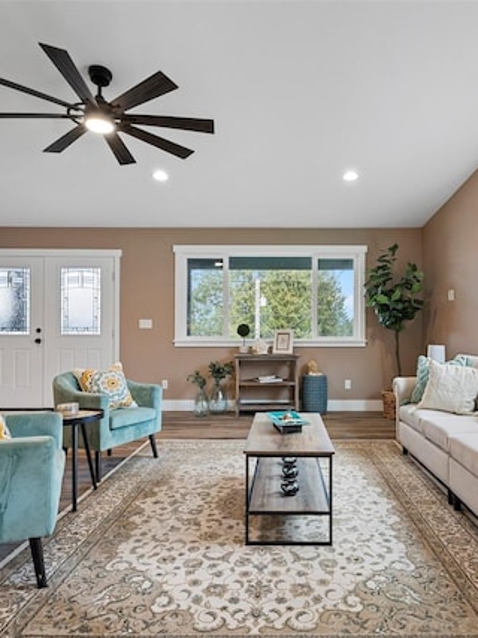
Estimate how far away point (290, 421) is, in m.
2.695
